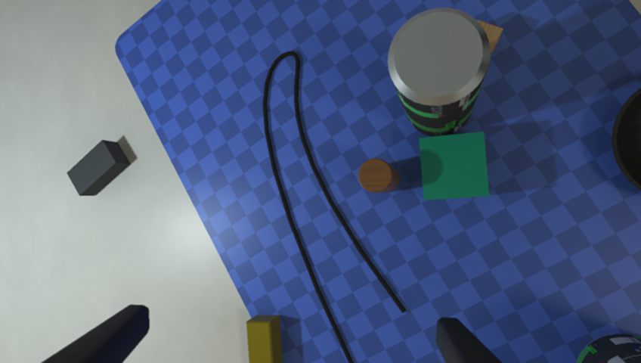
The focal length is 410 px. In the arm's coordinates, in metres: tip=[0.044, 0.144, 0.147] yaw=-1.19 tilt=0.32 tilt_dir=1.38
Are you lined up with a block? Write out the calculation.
Block: pixel (453, 166)
Spot straight below the gripper: (382, 245)
Gap right in the image: about 0.055 m
Gap up in the image: about 0.067 m
Image right, in the arm's axes = (cos(yaw), sin(yaw)) = (cos(-1.19), sin(-1.19)) = (0.372, -0.928)
Image up, in the arm's axes = (-sin(yaw), cos(yaw)) = (0.928, 0.372)
Move = gap right * image right + gap up * image up = 0.055 * (0.372, -0.928) + 0.067 * (0.928, 0.372) = (0.083, -0.026) m
Goal = tip + move = (0.044, 0.144) + (0.083, -0.026) = (0.127, 0.118) m
Distance to move = sqrt(0.083^2 + (-0.026)^2) = 0.087 m
Lined up (within 0.02 m)? 0.087 >= 0.02, so no
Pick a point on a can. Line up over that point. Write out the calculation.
Can: pixel (439, 69)
Spot straight below the gripper: (382, 245)
Gap right in the image: about 0.044 m
Gap up in the image: about 0.113 m
Image right, in the arm's axes = (cos(yaw), sin(yaw)) = (cos(-1.19), sin(-1.19)) = (0.372, -0.928)
Image up, in the arm's axes = (-sin(yaw), cos(yaw)) = (0.928, 0.372)
Move = gap right * image right + gap up * image up = 0.044 * (0.372, -0.928) + 0.113 * (0.928, 0.372) = (0.121, 0.001) m
Goal = tip + move = (0.044, 0.144) + (0.121, 0.001) = (0.165, 0.145) m
Distance to move = sqrt(0.121^2 + 0.001^2) = 0.121 m
Lined up to begin with (within 0.02 m)? 0.121 >= 0.02, so no
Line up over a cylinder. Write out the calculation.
Cylinder: pixel (379, 176)
Spot straight below the gripper: (382, 245)
Gap right in the image: about 0.004 m
Gap up in the image: about 0.058 m
Image right, in the arm's axes = (cos(yaw), sin(yaw)) = (cos(-1.19), sin(-1.19)) = (0.372, -0.928)
Image up, in the arm's axes = (-sin(yaw), cos(yaw)) = (0.928, 0.372)
Move = gap right * image right + gap up * image up = 0.004 * (0.372, -0.928) + 0.058 * (0.928, 0.372) = (0.055, 0.018) m
Goal = tip + move = (0.044, 0.144) + (0.055, 0.018) = (0.099, 0.162) m
Distance to move = sqrt(0.055^2 + 0.018^2) = 0.058 m
Lined up to begin with (within 0.02 m)? 0.058 >= 0.02, so no
